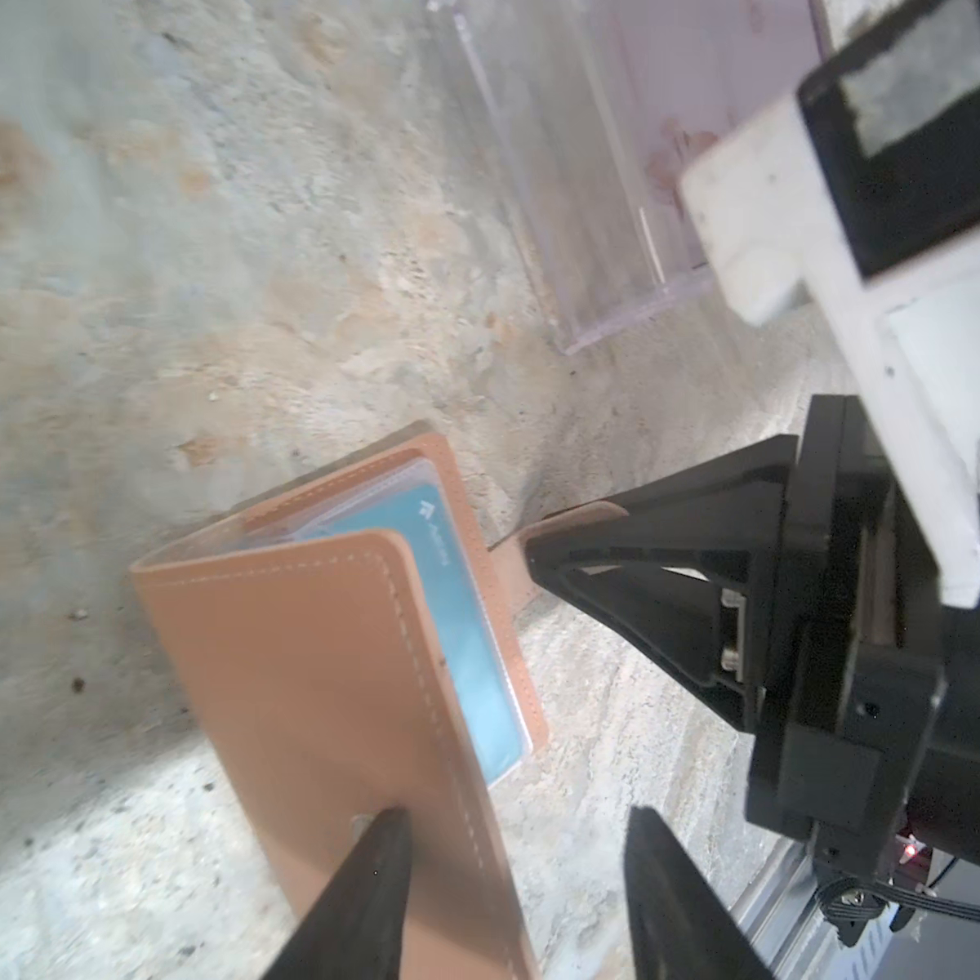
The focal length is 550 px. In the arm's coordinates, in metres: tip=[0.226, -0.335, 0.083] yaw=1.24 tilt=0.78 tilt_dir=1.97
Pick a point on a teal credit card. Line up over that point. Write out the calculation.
Teal credit card: at (415, 515)
Spot straight below the gripper: (373, 716)
Error right in the picture ≈ 0.010 m
Error up in the picture ≈ 0.051 m
Picture right, in the arm's axes = (cos(yaw), sin(yaw)) = (cos(1.24), sin(1.24)) = (0.325, 0.946)
Picture up, in the arm's axes = (-sin(yaw), cos(yaw)) = (-0.946, 0.325)
Move = error right · picture right + error up · picture up = 0.010 · (0.325, 0.946) + 0.051 · (-0.946, 0.325) = (-0.045, 0.026) m
Target = tip + move = (0.226, -0.335) + (-0.045, 0.026) = (0.181, -0.309) m
Length of the move = √((-0.045)² + 0.026²) = 0.052 m
Lined up already (within 0.02 m)? 0.052 ≥ 0.02, so no
